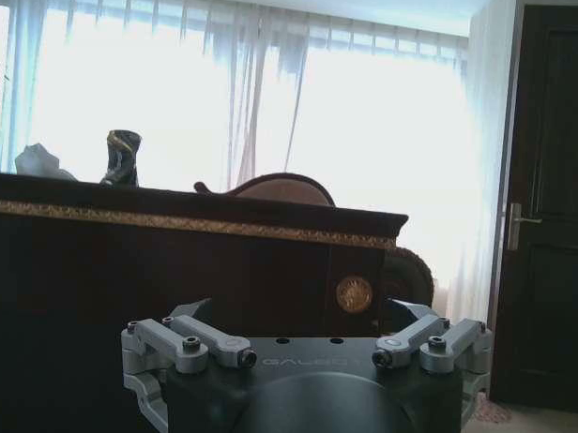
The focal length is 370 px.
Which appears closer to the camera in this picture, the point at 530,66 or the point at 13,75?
the point at 530,66

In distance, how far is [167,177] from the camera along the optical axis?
2.45 m

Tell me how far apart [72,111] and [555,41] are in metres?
2.75

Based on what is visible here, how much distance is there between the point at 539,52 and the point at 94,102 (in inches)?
100.75

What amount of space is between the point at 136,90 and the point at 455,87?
223.6 cm

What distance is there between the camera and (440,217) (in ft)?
8.66

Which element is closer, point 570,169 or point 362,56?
point 570,169

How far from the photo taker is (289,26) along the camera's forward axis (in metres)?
2.56

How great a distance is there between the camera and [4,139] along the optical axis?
2342 mm

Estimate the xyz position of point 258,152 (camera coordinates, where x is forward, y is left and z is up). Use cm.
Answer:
(252.2, 20.8, 44.0)

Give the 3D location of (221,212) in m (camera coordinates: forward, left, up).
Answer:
(0.411, 0.075, 0.005)

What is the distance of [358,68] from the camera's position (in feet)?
8.59

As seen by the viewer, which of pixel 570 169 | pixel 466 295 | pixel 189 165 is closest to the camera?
pixel 570 169

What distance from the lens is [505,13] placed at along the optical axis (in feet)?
6.37

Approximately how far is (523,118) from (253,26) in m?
1.77

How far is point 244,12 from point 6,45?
5.136 feet

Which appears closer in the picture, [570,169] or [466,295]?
[570,169]

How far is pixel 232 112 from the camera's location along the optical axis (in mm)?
2495

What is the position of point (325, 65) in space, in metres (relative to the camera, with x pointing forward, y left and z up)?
(2.590, -0.254, 1.065)

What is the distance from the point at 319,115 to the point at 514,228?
141.6 cm

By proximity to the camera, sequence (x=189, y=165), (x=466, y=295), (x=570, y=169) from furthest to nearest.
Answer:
(x=189, y=165) > (x=466, y=295) > (x=570, y=169)

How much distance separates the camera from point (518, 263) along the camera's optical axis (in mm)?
1748

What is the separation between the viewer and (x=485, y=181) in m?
1.98
